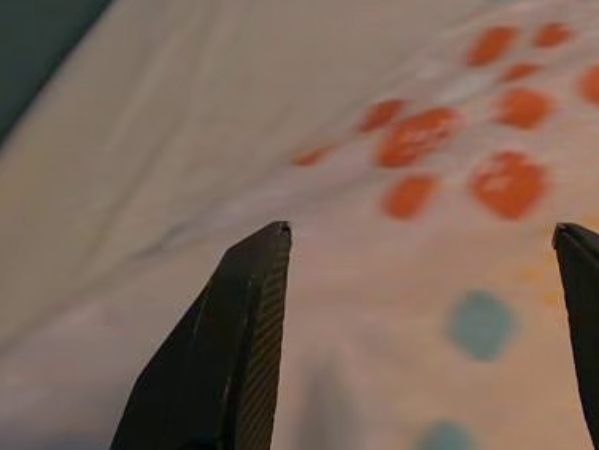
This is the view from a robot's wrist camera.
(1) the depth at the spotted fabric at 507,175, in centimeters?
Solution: Approx. 26.9 cm.
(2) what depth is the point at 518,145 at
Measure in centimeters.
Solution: Approx. 27.8 cm.
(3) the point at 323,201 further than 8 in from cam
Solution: Yes.
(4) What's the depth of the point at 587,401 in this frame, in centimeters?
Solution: Approx. 9.7 cm.
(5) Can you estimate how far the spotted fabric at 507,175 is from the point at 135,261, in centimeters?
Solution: Approx. 18.3 cm.
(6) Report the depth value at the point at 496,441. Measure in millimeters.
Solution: Approx. 212 mm.
